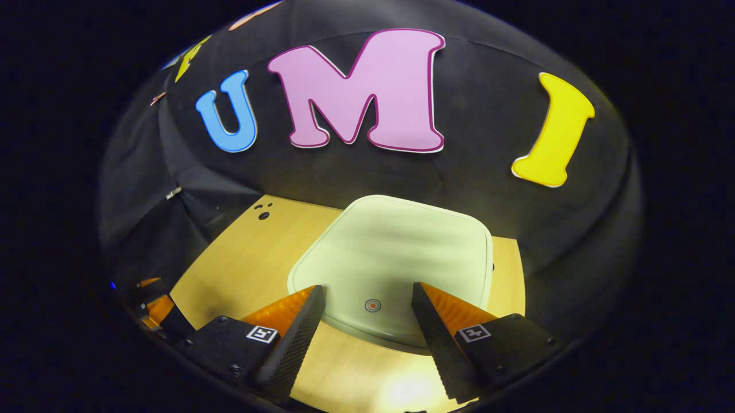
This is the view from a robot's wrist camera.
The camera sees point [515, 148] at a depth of 24.0 centimetres.
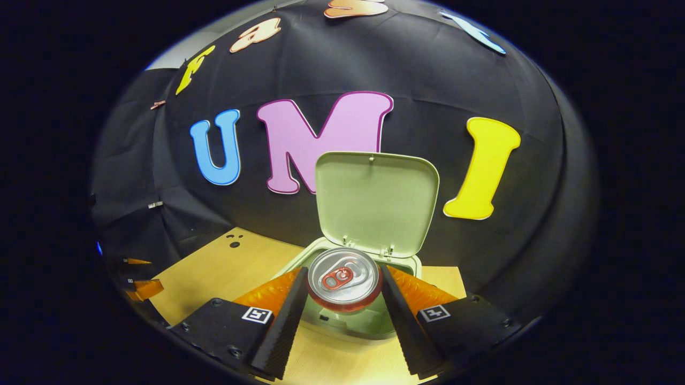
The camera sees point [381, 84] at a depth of 27.8 centimetres.
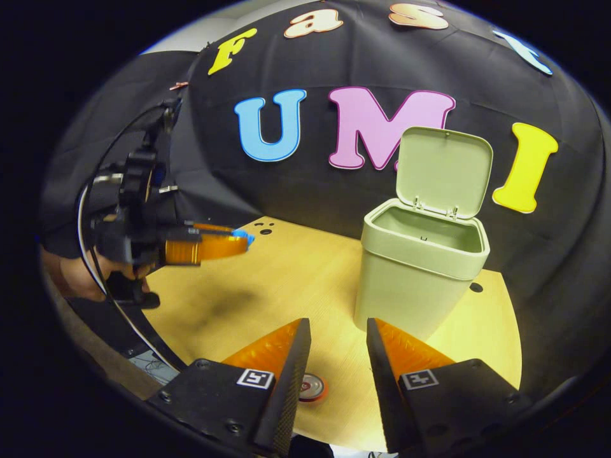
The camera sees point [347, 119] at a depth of 49.6 centimetres.
